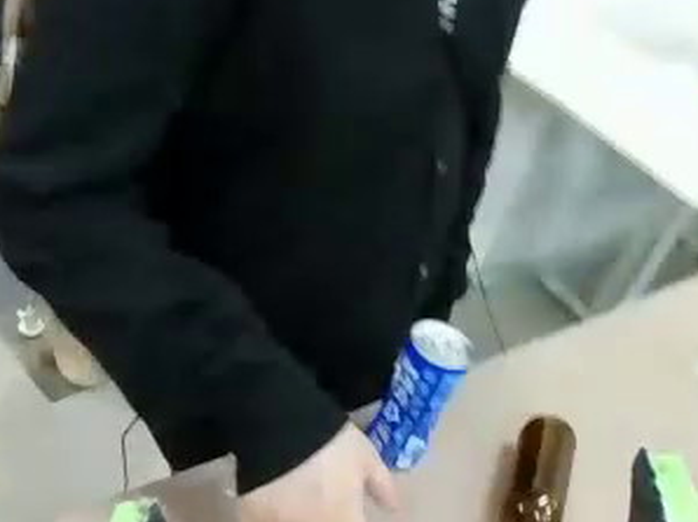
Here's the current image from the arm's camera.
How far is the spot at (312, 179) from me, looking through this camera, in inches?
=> I'd estimate 24.7 inches.
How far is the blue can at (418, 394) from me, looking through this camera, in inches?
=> The depth is 25.4 inches.
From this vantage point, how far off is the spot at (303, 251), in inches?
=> Looks like 26.1 inches.
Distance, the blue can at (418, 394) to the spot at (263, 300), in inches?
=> Best guess: 5.7 inches.
